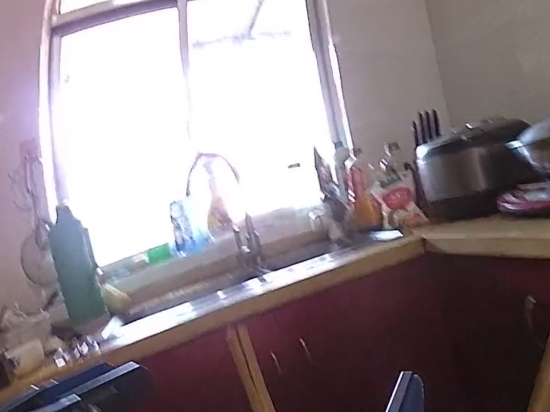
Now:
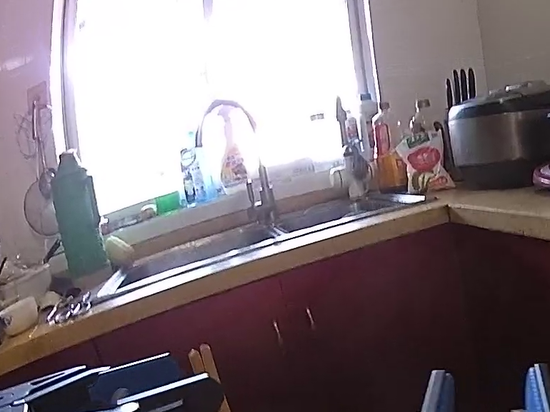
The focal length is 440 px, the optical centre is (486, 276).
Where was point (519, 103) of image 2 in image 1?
[481, 138]
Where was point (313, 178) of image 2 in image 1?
[295, 223]
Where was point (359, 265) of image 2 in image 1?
[346, 296]
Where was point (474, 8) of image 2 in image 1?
[434, 52]
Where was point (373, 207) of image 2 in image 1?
[353, 245]
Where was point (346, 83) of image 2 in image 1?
[319, 133]
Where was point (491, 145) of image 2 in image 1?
[458, 180]
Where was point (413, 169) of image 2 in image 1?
[388, 208]
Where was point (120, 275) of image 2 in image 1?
[118, 320]
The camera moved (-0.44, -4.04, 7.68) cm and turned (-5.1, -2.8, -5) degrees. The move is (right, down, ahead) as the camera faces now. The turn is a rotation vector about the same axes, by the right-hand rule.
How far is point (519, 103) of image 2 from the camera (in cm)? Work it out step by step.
Same point in image 1: (481, 138)
Lens distortion: too large to triangulate
Depth by eye ~ 93.9 cm
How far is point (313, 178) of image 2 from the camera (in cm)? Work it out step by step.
Same point in image 1: (295, 223)
Lens distortion: too large to triangulate
Depth by eye ~ 130.5 cm
